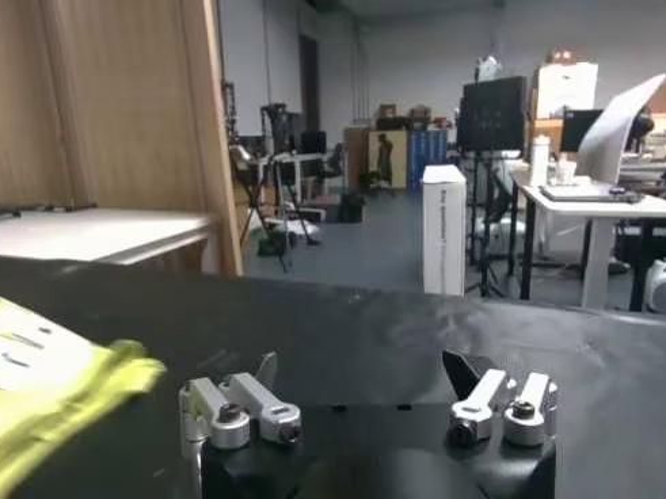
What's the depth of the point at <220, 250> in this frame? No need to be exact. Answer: ~144cm.
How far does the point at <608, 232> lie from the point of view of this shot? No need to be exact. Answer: ~133cm.
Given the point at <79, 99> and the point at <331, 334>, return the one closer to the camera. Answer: The point at <331, 334>.
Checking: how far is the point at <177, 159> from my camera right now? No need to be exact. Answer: ~170cm.
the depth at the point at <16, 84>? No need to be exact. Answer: ~171cm.
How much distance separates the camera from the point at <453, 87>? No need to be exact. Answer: ~671cm.
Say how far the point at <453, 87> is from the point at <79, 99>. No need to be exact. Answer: ~602cm.
